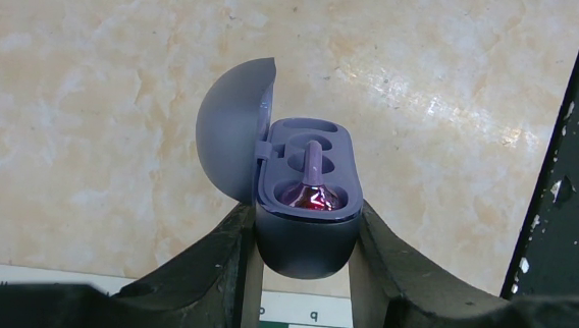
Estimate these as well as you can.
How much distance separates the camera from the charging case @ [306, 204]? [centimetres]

10.5 cm

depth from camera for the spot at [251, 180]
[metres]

0.106 m

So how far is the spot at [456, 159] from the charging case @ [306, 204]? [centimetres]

25.6 cm

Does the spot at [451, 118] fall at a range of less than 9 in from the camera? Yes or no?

No

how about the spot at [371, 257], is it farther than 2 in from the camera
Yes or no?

Yes

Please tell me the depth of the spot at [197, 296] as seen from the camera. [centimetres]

6.9 cm

